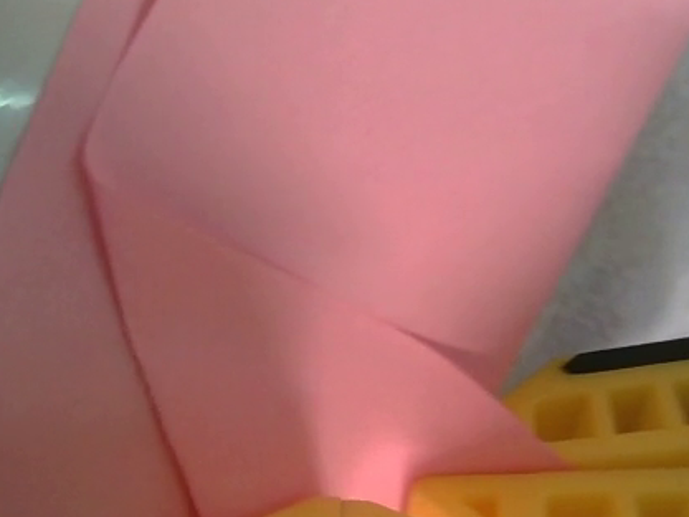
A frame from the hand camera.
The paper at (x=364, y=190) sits 3.4 in from the camera.
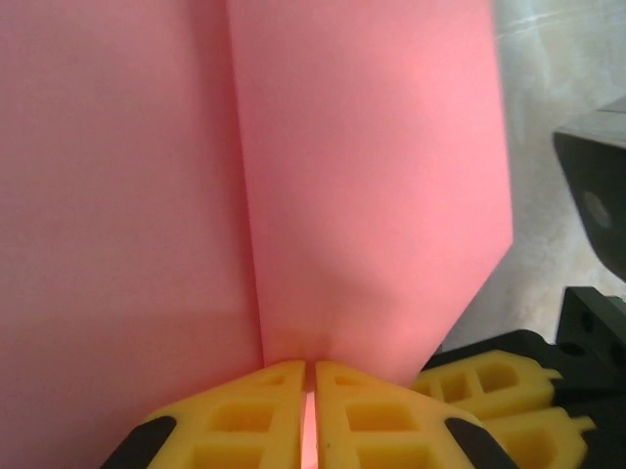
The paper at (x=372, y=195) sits 3.5 in from the camera.
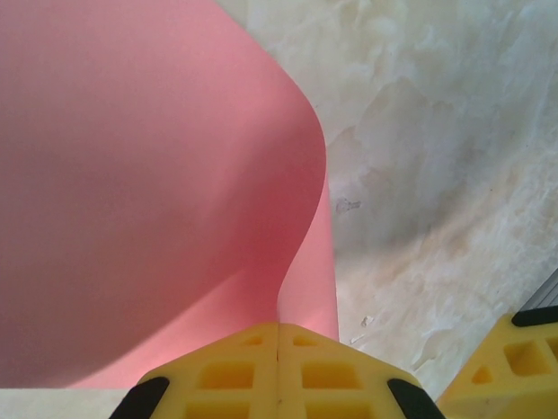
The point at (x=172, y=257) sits 3.9 in from the camera.
